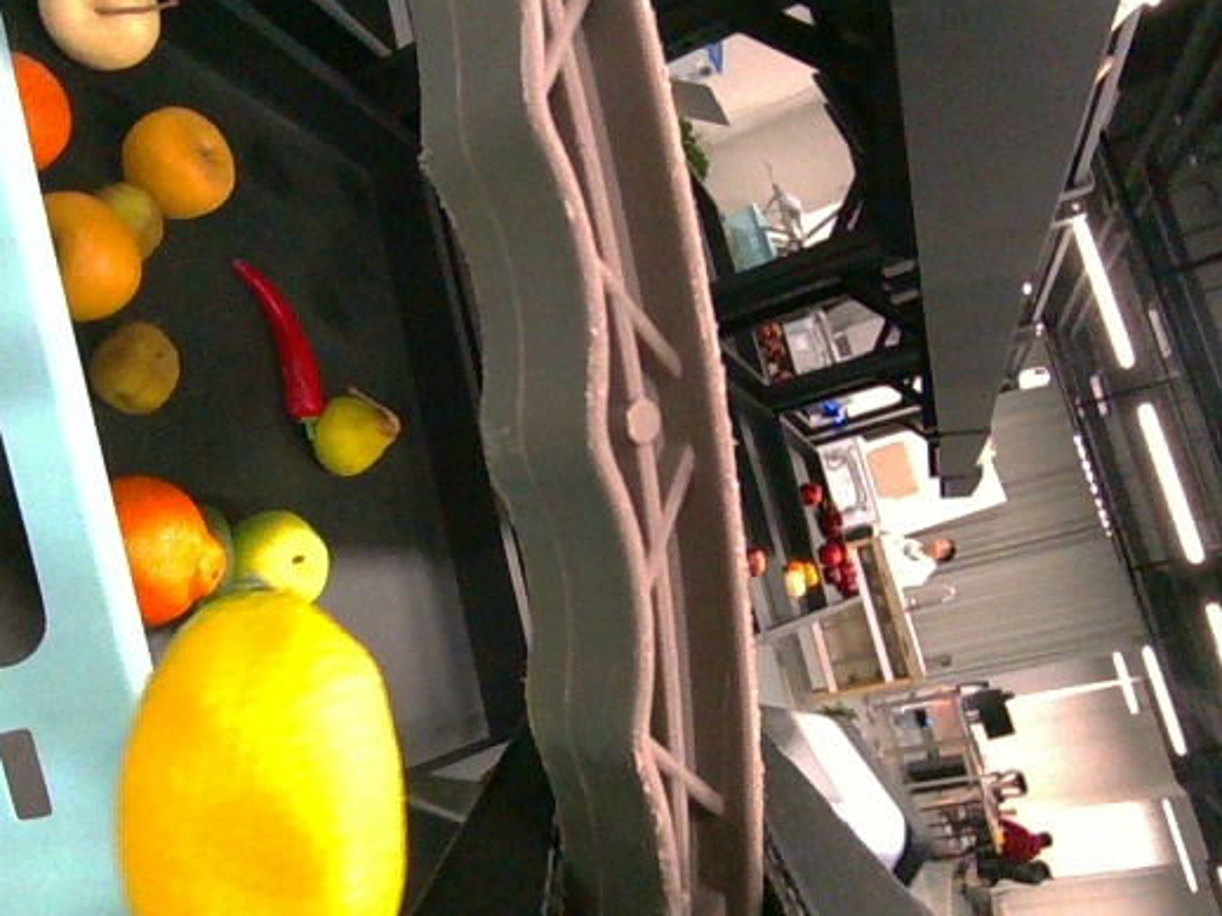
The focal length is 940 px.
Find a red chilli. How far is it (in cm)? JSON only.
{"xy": [283, 342], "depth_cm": 80.8}
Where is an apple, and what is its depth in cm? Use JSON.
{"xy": [100, 3], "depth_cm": 64.7}
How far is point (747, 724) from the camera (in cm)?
7.1
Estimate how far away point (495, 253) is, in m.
0.07
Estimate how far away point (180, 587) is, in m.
0.56
